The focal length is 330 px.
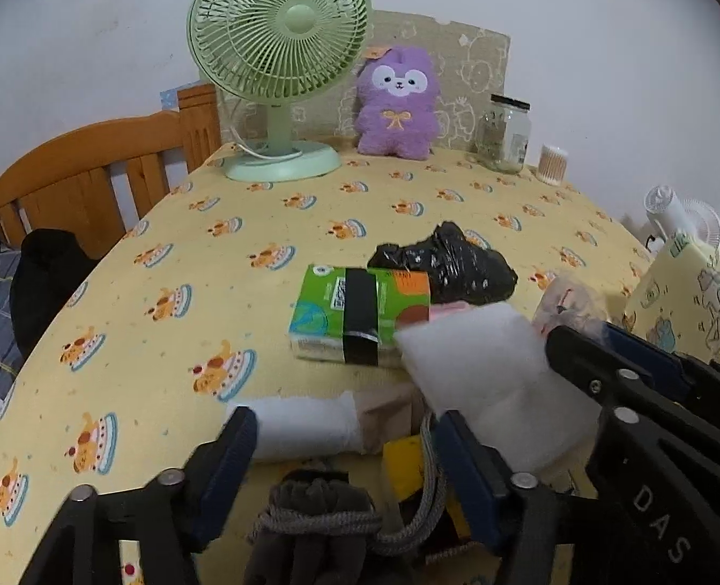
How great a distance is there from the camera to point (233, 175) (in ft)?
1.356

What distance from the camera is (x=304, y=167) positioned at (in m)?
0.414

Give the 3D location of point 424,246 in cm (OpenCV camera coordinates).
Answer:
(4.2, -3.0, 21.2)

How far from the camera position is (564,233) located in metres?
0.343

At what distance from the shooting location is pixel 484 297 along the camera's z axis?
0.708ft

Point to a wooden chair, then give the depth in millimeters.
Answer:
(83, 187), 556 millimeters

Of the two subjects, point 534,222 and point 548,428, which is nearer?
point 548,428

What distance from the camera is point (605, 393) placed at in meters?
0.080

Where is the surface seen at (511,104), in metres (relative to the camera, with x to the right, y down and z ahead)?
(0.253, -0.319, 0.446)

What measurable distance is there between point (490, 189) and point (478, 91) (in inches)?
10.73

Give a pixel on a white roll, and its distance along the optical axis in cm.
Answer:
[303, 428], 12.6 cm

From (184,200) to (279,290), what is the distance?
0.237 meters

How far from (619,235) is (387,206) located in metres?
0.365

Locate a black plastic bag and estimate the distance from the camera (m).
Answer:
(454, 268), 0.205 m

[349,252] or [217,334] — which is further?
[349,252]

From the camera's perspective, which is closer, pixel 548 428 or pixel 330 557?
pixel 330 557

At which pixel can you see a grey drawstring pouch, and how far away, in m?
(319, 557), 0.072 m

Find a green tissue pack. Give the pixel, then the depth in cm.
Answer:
(352,317), 16.8 cm

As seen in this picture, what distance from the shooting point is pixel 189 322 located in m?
0.193

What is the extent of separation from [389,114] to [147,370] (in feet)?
1.594

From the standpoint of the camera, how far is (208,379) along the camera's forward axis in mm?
159

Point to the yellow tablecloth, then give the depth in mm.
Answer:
[137,295], 212 mm

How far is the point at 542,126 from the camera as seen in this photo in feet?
1.838
